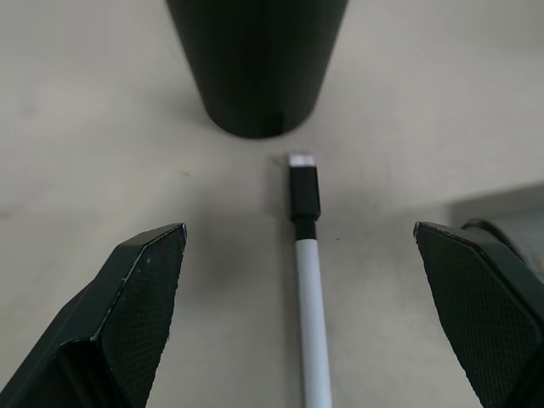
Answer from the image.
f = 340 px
Point to a black-capped marker.
Answer:
308,280
what's the real distance the spot at pixel 365,293 to the spot at pixel 474,206
(Unit: cm)
Answer:
7.3
